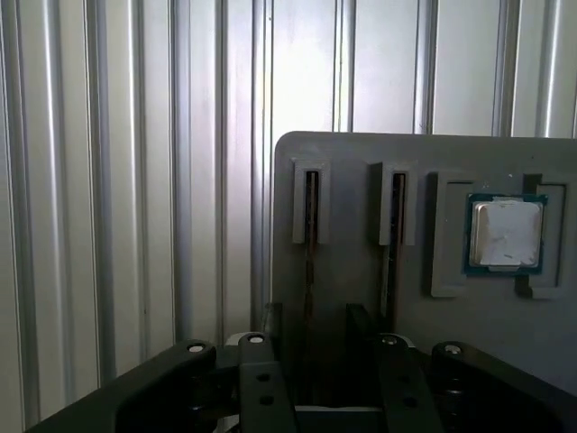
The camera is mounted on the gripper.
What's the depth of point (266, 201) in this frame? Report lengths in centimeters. 17.5
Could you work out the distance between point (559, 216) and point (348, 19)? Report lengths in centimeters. 13.3
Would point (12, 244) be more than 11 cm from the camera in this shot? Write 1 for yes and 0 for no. 1
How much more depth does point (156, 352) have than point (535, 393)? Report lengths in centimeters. 10.0
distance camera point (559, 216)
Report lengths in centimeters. 16.0
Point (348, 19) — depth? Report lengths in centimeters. 16.7
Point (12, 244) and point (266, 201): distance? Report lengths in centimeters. 13.1
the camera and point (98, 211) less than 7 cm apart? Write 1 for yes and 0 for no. 0
